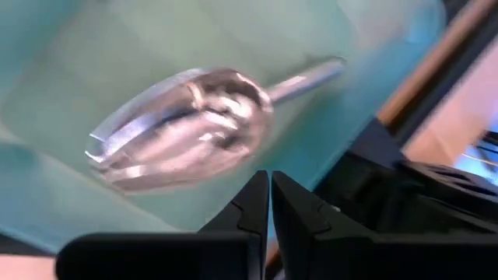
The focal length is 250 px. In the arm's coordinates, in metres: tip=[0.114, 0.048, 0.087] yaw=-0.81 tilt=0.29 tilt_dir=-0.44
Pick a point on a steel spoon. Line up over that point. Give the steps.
Steel spoon: at (187, 124)
Where the gripper would land: (237, 142)
Error right in the image ≈ -0.032 m
Error up in the image ≈ 0.015 m
Image right, in the arm's axes = (cos(yaw), sin(yaw)) = (cos(-0.81), sin(-0.81)) = (0.689, -0.724)
Image up, in the arm's axes = (-sin(yaw), cos(yaw)) = (0.724, 0.689)
Move = error right · image right + error up · image up = -0.032 · (0.689, -0.724) + 0.015 · (0.724, 0.689) = (-0.011, 0.034) m
New position = tip + move = (0.114, 0.048) + (-0.011, 0.034) = (0.103, 0.082) m
Length of the move = √((-0.011)² + 0.034²) = 0.036 m
Lined up to begin with (within 0.02 m)? 0.036 ≥ 0.02, so no
